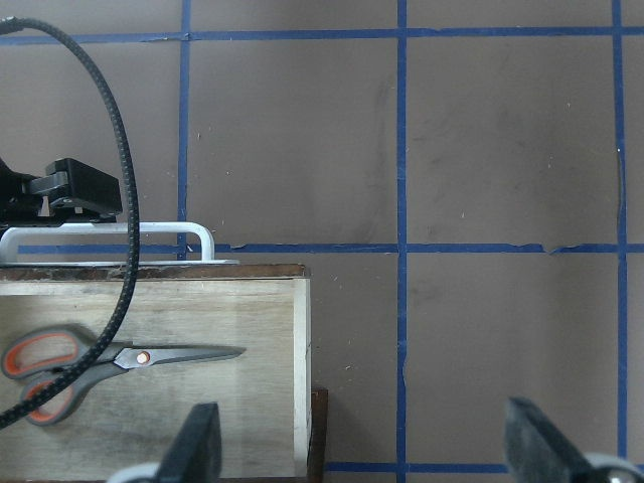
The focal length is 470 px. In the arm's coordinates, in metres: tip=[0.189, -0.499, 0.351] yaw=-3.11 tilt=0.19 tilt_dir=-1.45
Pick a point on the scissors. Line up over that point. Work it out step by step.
Scissors: pixel (41, 354)
Where the gripper would land: (345, 323)
Gap right in the image: about -0.253 m
Gap up in the image: about -0.009 m
Image right, in the arm's axes = (cos(yaw), sin(yaw)) = (cos(-3.11), sin(-3.11)) = (-1.000, -0.032)
Image up, in the arm's axes = (-sin(yaw), cos(yaw)) = (0.032, -1.000)
Move = gap right * image right + gap up * image up = -0.253 * (-1.000, -0.032) + (-0.009) * (0.032, -1.000) = (0.253, 0.017) m
New position = tip + move = (0.189, -0.499) + (0.253, 0.017) = (0.442, -0.482) m
Length of the move = sqrt(0.253^2 + 0.017^2) = 0.254 m
Lined up already (within 0.02 m)? 0.254 >= 0.02, so no
